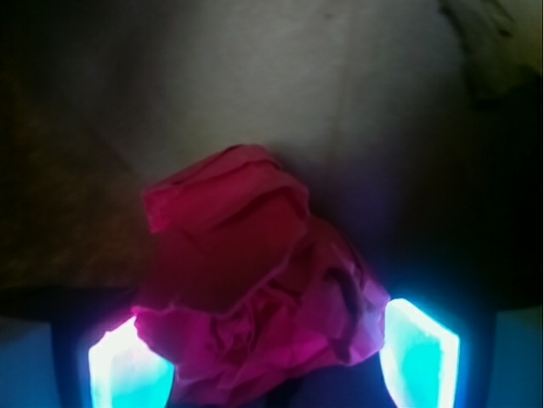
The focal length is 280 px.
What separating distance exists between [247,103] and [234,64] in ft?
0.033

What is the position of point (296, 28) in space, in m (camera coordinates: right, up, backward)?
(0.009, 0.041, -0.063)

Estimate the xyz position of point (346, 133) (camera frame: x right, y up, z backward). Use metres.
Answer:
(0.022, 0.019, -0.071)

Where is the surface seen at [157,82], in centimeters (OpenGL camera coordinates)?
(-2.8, 3.5, -7.6)

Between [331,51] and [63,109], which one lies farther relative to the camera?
[63,109]

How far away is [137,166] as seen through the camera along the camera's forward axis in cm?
8.9

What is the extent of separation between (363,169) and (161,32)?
0.209 feet

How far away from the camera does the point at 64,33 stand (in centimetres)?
7.6

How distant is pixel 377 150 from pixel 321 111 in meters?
0.017

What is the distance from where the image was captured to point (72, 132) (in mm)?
90

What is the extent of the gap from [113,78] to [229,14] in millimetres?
39

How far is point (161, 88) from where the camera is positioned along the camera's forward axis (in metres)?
0.077

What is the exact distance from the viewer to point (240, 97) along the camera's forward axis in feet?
0.239

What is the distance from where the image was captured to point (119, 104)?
0.082 m

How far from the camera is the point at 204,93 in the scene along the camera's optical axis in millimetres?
74

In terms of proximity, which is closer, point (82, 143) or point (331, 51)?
point (331, 51)

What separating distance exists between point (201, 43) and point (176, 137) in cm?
2.6

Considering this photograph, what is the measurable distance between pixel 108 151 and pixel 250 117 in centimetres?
4.9

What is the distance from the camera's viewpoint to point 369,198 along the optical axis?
0.252ft

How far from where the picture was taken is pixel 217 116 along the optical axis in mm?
76
